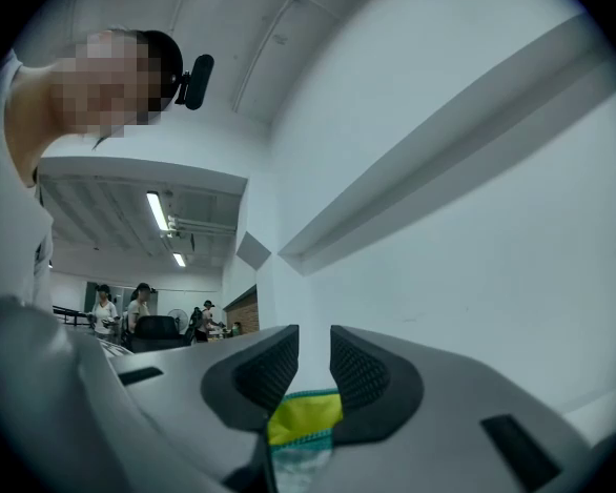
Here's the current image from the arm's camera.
i need the depth for the spot at pixel (x=249, y=127)
1: 81.7 cm
2: 26.1 cm
3: 46.2 cm
4: 144.5 cm
4
Depth estimate for the spot at pixel (x=193, y=290), please.
1: 506.4 cm
2: 174.1 cm
3: 296.9 cm
4: 863.6 cm
1
From the spot at pixel (x=453, y=192), how far is the spot at pixel (x=260, y=138)?
1: 177.6 cm
2: 97.3 cm
1
Tell me the depth offset from the spot at pixel (x=453, y=192) to the spot at pixel (x=317, y=375).
1: 41.3 cm
2: 76.3 cm
1
Quick one: the spot at pixel (x=260, y=138) or the spot at pixel (x=365, y=201), which is farther out from the camera?
1: the spot at pixel (x=260, y=138)
2: the spot at pixel (x=365, y=201)
1
